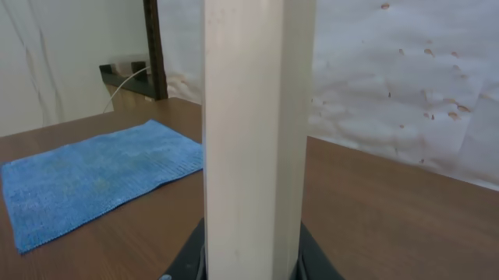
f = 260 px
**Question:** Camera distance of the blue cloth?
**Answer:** Looks like 37.8 cm.

